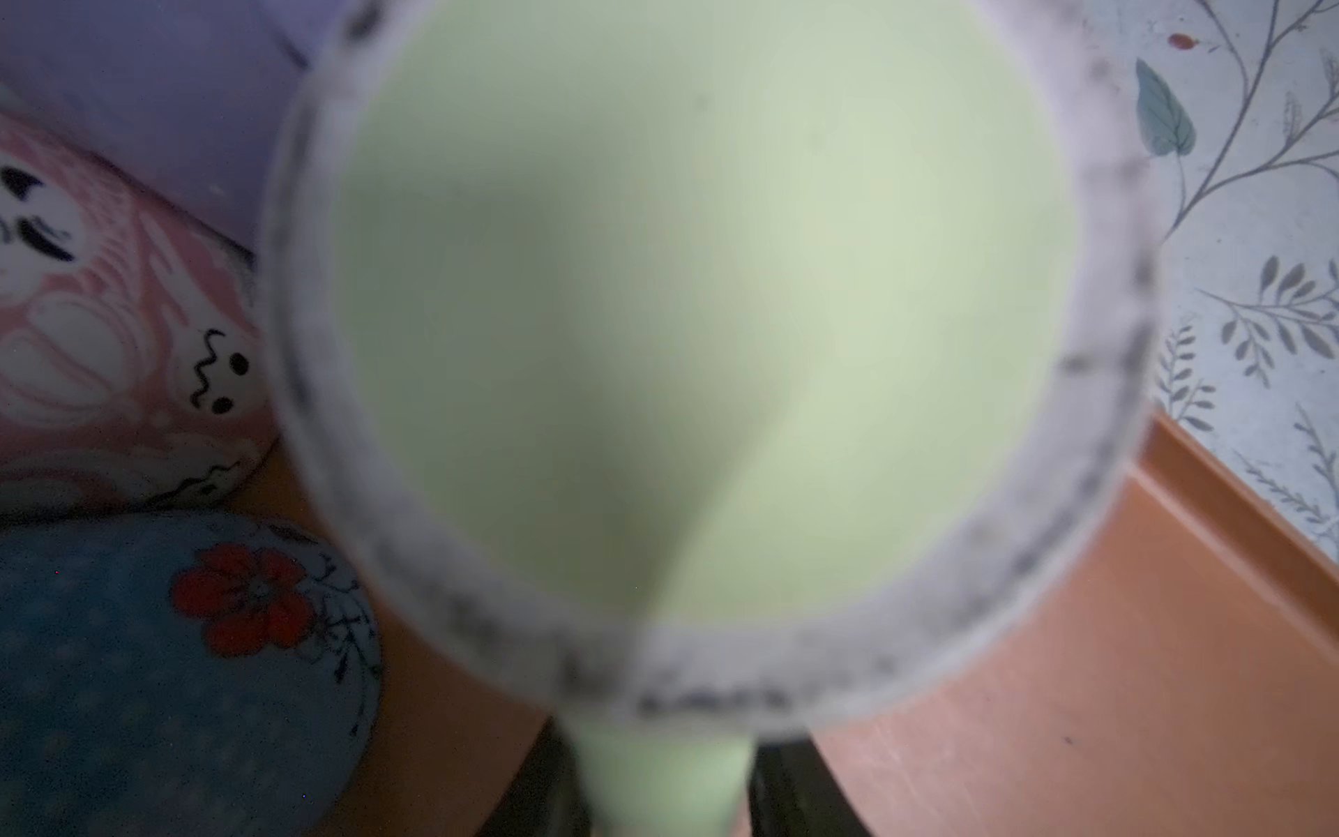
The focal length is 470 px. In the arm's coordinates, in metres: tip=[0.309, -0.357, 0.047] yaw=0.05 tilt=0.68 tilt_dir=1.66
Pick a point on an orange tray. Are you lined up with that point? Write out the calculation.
Orange tray: pixel (1146, 716)
Where the gripper would land if lowered straight down: (669, 653)
Offset right in the image ≈ 0.120 m
Offset up in the image ≈ -0.015 m
Image right, in the arm's axes = (cos(yaw), sin(yaw)) = (cos(0.05), sin(0.05)) = (0.999, 0.050)
Image up, in the arm's axes = (-sin(yaw), cos(yaw)) = (-0.050, 0.999)
Move = offset right · image right + offset up · image up = 0.120 · (0.999, 0.050) + (-0.015) · (-0.050, 0.999) = (0.121, -0.009) m
New position = tip + move = (0.309, -0.357) + (0.121, -0.009) = (0.430, -0.366) m
Distance to move = √(0.121² + (-0.009)²) = 0.121 m
Lined up (within 0.02 m)? 0.121 ≥ 0.02, so no
